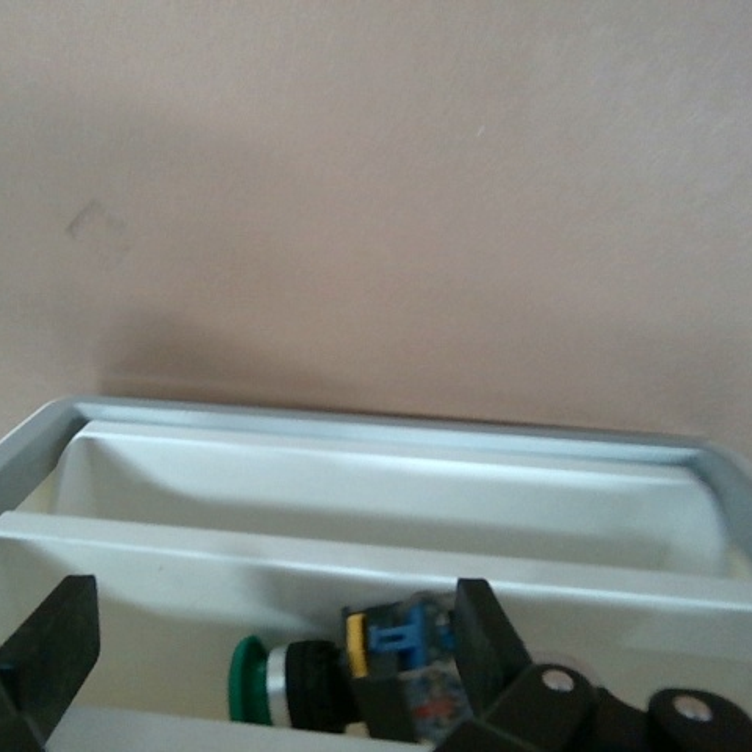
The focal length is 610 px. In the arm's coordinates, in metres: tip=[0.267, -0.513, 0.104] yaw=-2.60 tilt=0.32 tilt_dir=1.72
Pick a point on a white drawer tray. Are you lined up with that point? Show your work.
White drawer tray: pixel (326, 494)
Going straight down, the gripper lands at: (289, 564)
Gap right in the picture ≈ 0.004 m
Gap up in the picture ≈ -0.019 m (as if seen from straight overhead; perspective puts the point's pixel above the landing spot)
Picture right, in the arm's axes = (cos(yaw), sin(yaw)) = (cos(-2.60), sin(-2.60)) = (-0.857, -0.516)
Picture up, in the arm's axes = (-sin(yaw), cos(yaw)) = (0.516, -0.857)
Move = gap right · picture right + gap up · picture up = 0.004 · (-0.857, -0.516) + (-0.019) · (0.516, -0.857) = (-0.013, 0.014) m
New position = tip + move = (0.267, -0.513) + (-0.013, 0.014) = (0.254, -0.499) m
Length of the move = √((-0.013)² + 0.014²) = 0.019 m
Lined up (within 0.02 m)? 0.019 < 0.02, so yes
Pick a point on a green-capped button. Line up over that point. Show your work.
Green-capped button: pixel (260, 682)
Going straight down, the gripper lands at: (289, 564)
Gap right in the picture ≈ -0.008 m
Gap up in the picture ≈ -0.034 m
Picture right, in the arm's axes = (cos(yaw), sin(yaw)) = (cos(-2.60), sin(-2.60)) = (-0.857, -0.516)
Picture up, in the arm's axes = (-sin(yaw), cos(yaw)) = (0.516, -0.857)
Move = gap right · picture right + gap up · picture up = -0.008 · (-0.857, -0.516) + (-0.034) · (0.516, -0.857) = (-0.011, 0.033) m
New position = tip + move = (0.267, -0.513) + (-0.011, 0.033) = (0.256, -0.480) m
Length of the move = √((-0.011)² + 0.033²) = 0.035 m
Lined up already (within 0.02 m)? 0.035 ≥ 0.02, so no
